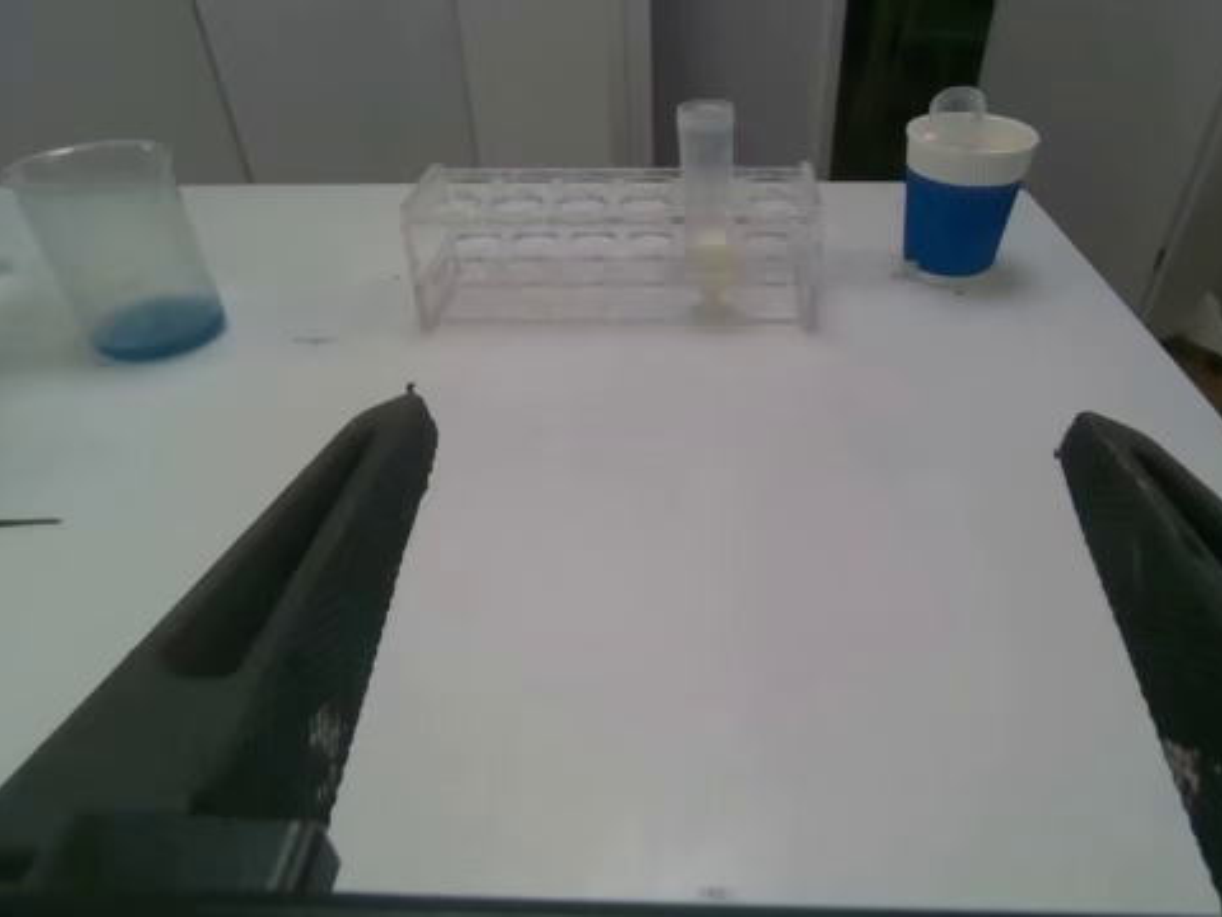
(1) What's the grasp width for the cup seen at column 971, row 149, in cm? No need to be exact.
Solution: About 7 cm
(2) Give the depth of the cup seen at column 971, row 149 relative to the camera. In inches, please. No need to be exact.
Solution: About 20 in
